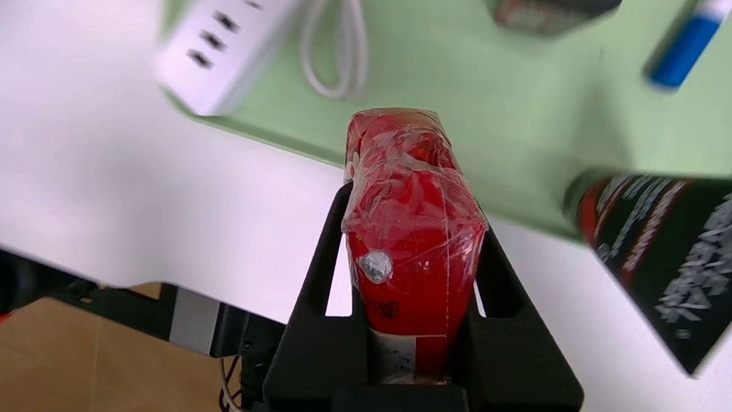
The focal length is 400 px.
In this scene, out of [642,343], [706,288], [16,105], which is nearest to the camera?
[706,288]

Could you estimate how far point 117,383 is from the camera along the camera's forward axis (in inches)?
54.15

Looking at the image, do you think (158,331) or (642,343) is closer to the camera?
(642,343)

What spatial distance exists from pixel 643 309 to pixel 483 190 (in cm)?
12.1

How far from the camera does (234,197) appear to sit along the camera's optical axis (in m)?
0.301

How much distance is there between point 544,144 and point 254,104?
0.199 meters

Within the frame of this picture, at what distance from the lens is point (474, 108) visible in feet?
0.856

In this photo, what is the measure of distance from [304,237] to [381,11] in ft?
0.540

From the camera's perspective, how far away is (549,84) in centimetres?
25.1

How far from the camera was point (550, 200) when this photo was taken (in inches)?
10.46

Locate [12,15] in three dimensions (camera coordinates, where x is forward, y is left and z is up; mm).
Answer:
(299, 266, 143)

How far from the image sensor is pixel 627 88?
0.806 feet

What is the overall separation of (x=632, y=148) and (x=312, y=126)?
0.690 ft

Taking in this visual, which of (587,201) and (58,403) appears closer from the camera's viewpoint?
(587,201)

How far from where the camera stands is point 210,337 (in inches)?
17.60

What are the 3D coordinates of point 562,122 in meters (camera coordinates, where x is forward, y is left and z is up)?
(0.255, -0.126, 0.053)

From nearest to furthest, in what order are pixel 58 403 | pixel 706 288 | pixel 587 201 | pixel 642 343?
pixel 706 288 < pixel 587 201 < pixel 642 343 < pixel 58 403

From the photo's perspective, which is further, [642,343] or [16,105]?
[16,105]

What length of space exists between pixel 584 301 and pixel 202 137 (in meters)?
0.300

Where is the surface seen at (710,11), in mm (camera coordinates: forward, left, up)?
(217, -187, 106)

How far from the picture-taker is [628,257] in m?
0.188

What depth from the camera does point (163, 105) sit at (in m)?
0.295

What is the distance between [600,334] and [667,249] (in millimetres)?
139
